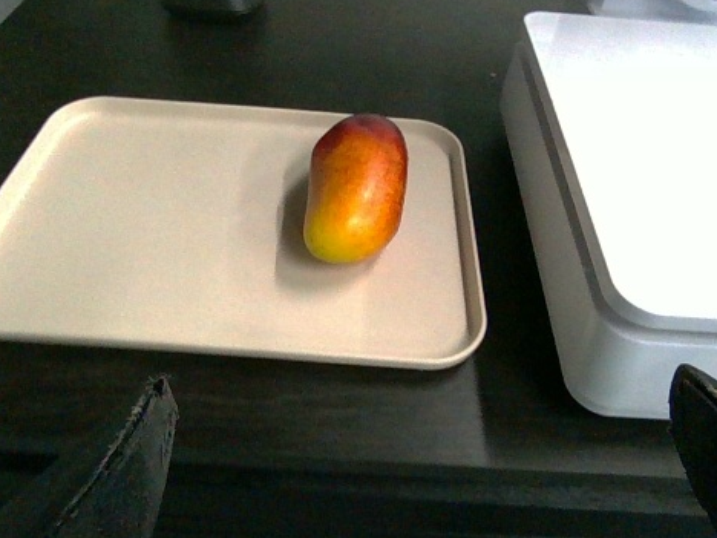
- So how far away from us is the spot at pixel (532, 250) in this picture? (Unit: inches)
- 15.4 in from the camera.
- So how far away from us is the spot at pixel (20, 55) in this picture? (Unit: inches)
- 20.7 in from the camera.
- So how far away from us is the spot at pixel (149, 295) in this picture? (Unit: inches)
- 13.8 in from the camera.
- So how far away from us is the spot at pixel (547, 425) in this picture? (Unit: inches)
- 12.3 in from the camera.
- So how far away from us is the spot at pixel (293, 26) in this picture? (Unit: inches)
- 23.2 in from the camera.
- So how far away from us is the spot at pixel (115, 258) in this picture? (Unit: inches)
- 14.5 in from the camera.
